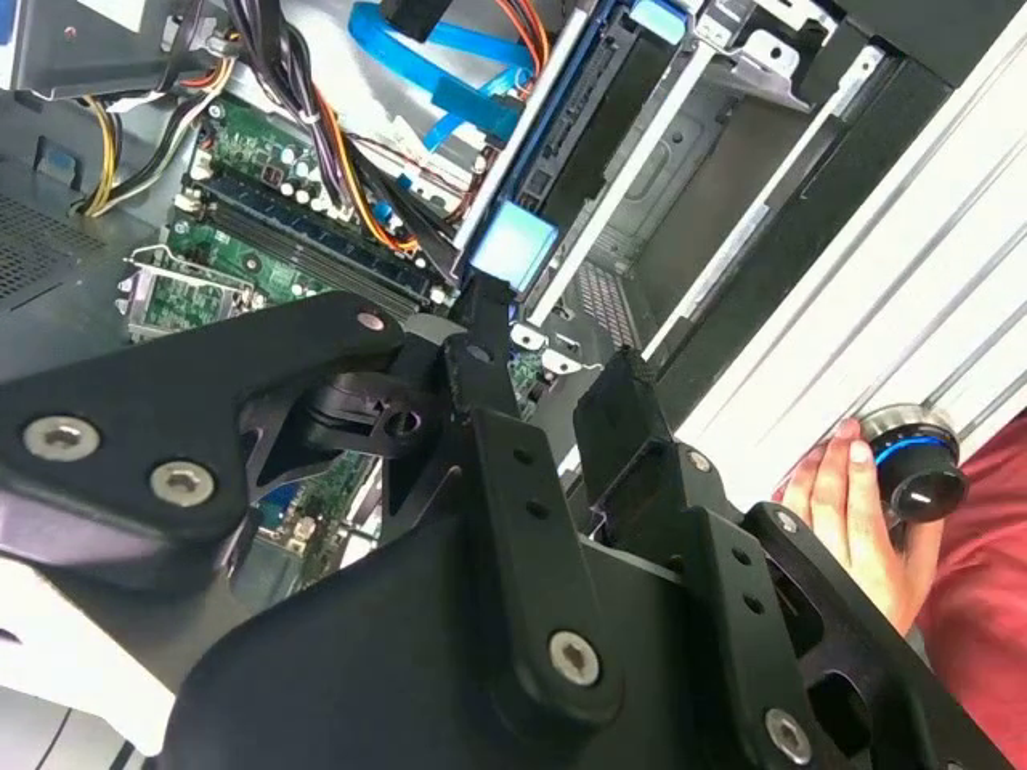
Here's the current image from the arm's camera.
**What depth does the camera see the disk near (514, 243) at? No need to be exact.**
That's 22 cm.

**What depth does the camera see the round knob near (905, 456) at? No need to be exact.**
That's 41 cm.

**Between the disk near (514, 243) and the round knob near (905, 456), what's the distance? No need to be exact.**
The distance is about 33 cm.

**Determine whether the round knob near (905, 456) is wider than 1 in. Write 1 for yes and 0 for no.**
1

